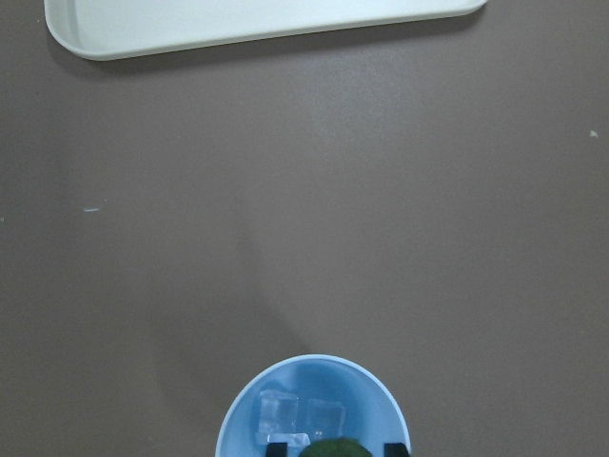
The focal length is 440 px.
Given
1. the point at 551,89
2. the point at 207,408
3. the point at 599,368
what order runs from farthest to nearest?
the point at 551,89, the point at 599,368, the point at 207,408

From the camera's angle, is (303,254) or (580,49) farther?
(580,49)

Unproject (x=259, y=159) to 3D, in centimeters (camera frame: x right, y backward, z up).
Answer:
(-2.9, -28.2, 4.6)

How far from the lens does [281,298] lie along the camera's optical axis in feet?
0.870

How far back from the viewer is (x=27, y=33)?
289 mm

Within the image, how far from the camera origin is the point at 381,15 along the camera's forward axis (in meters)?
0.301

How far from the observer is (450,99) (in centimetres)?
30.1

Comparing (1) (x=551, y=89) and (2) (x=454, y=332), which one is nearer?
(2) (x=454, y=332)

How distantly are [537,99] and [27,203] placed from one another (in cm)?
33.9

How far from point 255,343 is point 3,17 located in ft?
0.885

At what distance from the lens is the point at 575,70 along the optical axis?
1.025ft

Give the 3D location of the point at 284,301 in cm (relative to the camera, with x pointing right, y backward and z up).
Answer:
(-1.2, -26.5, -4.2)

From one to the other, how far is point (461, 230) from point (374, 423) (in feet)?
0.440

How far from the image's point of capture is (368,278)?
27.1 cm

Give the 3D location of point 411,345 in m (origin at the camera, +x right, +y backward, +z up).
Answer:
(0.064, -0.265, -0.068)

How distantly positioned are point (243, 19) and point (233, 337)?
0.210 m

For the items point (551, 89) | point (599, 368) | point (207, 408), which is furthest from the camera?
point (551, 89)

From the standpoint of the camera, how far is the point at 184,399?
9.81 inches

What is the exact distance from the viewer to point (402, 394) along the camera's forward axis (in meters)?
0.258

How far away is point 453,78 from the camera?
0.304 m

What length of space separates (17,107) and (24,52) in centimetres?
3.8

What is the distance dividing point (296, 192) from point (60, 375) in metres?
0.171

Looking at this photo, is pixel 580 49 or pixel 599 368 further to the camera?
pixel 580 49
